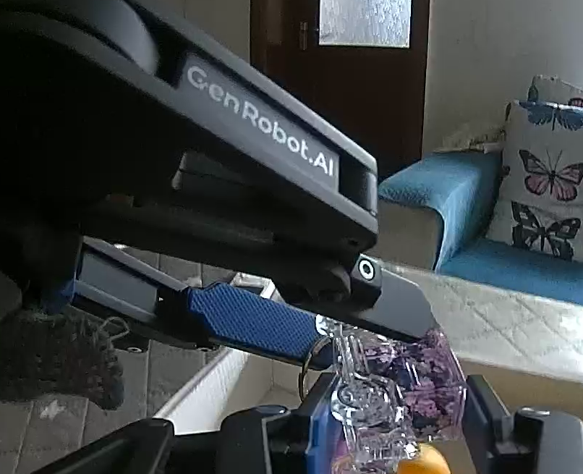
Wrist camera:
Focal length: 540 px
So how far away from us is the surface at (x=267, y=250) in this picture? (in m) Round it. 0.1
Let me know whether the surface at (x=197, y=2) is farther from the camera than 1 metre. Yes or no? yes
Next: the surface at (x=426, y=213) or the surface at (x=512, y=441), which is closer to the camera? surface at (x=512, y=441)
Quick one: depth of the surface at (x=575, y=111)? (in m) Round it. 1.4
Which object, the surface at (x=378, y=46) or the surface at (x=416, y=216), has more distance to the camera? surface at (x=378, y=46)
